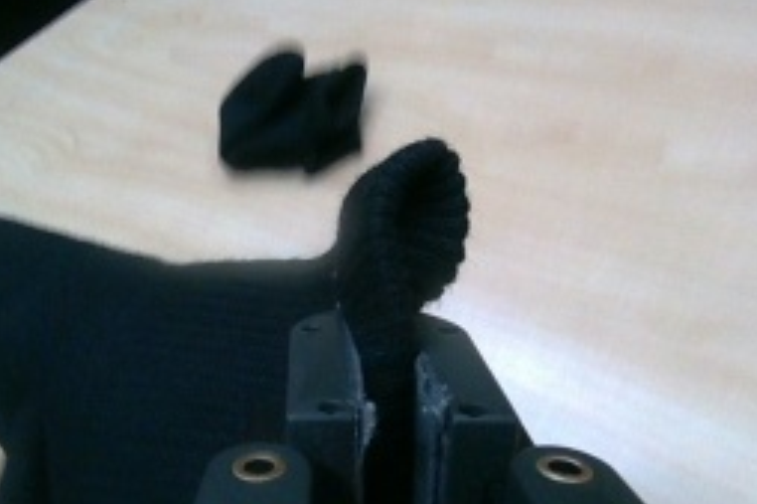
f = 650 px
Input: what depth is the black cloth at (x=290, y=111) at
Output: 0.34 m
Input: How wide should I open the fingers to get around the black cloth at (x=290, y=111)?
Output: 0.08 m
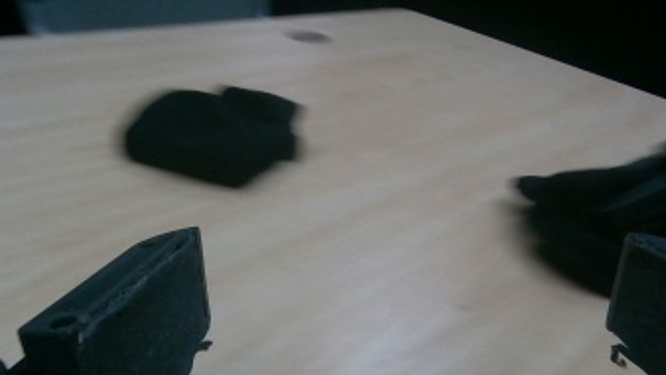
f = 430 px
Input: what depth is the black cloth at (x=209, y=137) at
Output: 0.24 m
